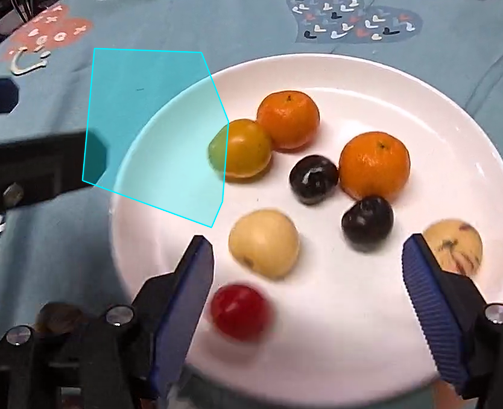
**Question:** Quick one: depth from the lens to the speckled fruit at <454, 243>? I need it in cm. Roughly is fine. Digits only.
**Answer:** 18

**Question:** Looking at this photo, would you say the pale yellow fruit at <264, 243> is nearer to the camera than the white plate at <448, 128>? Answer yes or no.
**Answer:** yes

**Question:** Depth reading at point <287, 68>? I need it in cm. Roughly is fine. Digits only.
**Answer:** 28

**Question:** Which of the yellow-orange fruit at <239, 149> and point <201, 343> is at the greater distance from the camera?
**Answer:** yellow-orange fruit at <239, 149>

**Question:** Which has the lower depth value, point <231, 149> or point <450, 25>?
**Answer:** point <231, 149>

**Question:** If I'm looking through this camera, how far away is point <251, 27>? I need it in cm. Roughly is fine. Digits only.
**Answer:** 37

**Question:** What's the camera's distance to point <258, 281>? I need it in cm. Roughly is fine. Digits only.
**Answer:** 22

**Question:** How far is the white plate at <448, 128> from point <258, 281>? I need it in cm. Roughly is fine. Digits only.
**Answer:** 17

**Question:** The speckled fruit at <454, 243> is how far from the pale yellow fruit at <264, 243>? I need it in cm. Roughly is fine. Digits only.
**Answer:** 10

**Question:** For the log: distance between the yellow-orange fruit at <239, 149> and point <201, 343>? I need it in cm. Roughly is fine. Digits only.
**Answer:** 12

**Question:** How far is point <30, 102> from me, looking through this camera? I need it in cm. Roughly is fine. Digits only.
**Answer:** 34

